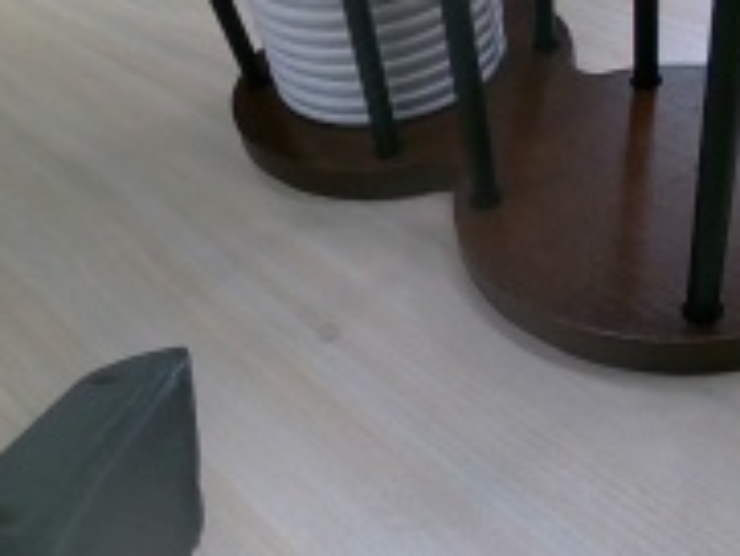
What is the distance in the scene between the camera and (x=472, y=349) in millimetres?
202

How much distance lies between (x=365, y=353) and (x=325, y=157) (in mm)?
69

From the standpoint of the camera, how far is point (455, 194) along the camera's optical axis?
229 mm

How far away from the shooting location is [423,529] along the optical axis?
0.170 metres

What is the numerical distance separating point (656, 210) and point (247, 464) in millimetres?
111

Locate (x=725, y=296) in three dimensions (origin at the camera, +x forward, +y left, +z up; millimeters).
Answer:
(184, -76, -4)

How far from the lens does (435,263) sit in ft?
0.746

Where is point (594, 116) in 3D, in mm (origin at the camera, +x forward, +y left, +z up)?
(241, -61, 44)

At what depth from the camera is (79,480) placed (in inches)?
2.78

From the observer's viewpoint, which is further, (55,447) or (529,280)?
(529,280)

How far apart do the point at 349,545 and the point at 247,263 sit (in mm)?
96

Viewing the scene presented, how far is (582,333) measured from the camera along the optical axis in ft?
0.613

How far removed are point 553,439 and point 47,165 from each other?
0.202 meters

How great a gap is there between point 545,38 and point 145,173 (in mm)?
131

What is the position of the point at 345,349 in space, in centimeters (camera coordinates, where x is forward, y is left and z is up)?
(21.1, 0.5, -1.7)

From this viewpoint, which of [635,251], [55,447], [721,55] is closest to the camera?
[55,447]

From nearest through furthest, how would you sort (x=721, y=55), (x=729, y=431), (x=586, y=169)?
(x=721, y=55), (x=729, y=431), (x=586, y=169)

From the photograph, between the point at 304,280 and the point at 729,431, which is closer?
the point at 729,431

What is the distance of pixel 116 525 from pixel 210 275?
172mm

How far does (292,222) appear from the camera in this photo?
9.96 inches

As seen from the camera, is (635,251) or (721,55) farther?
(635,251)

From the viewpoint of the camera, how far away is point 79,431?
79mm

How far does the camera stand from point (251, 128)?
0.895ft
